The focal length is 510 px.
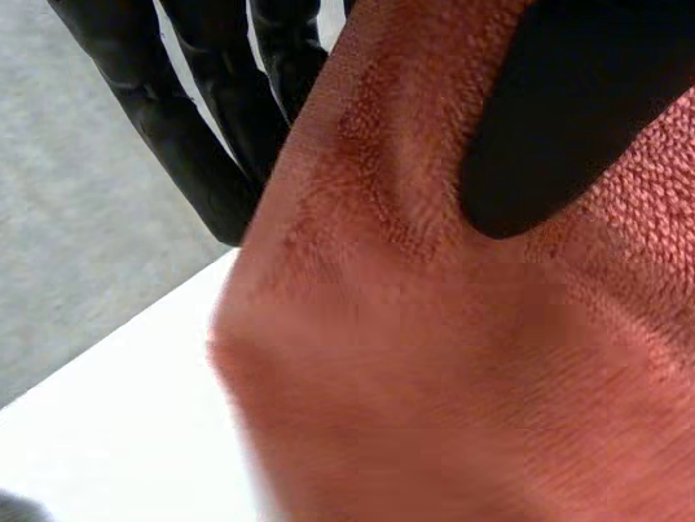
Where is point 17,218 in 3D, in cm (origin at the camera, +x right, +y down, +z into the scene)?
(-30.3, -3.9, 46.9)

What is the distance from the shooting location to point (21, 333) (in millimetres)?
485

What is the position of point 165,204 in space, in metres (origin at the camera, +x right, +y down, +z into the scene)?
(-0.191, -0.060, 0.534)

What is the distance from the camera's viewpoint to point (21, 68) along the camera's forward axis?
45.2cm

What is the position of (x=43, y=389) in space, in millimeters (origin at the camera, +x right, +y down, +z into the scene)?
(-276, 116, 467)

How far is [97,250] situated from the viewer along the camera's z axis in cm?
50.8

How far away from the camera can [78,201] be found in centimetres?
49.2

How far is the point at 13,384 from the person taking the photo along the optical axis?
1.601 ft

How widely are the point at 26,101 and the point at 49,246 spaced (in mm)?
134

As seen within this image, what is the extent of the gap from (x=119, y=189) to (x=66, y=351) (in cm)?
16.8

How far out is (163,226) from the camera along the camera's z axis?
1.761ft

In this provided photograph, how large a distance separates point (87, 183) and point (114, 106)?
0.08m

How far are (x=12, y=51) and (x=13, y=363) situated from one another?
0.936 ft

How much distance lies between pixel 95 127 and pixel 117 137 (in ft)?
0.07

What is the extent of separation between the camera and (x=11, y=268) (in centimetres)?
47.3

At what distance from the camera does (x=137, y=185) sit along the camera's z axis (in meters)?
0.52

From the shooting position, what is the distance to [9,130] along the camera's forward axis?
455 mm

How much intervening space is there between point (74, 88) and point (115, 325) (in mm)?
234
